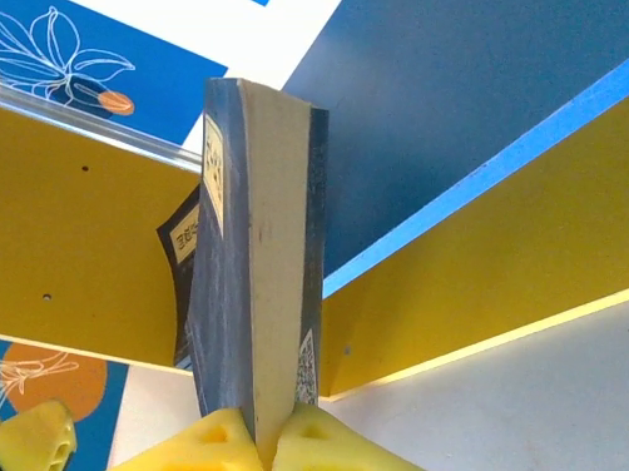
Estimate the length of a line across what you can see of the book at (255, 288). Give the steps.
True size: about 5.5 cm
Edges: (249, 428), (264, 86)
Apparent size = sqrt((264 - 249)^2 + (428 - 86)^2) = 342 px
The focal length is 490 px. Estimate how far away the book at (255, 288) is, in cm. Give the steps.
Depth = focal length * true size / apparent size = 490 * 5.5 / 342 = 7.9 cm
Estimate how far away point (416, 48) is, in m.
0.219
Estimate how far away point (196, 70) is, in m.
0.722
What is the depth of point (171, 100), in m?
0.798
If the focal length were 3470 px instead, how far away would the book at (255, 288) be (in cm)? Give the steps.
Depth = focal length * true size / apparent size = 3470 * 5.5 / 342 = 55.8 cm
